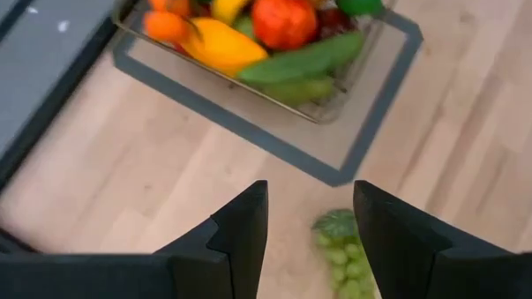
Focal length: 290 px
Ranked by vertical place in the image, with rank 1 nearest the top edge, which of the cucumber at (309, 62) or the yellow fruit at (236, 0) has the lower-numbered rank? The yellow fruit
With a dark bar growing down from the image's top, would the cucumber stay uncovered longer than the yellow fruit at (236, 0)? Yes
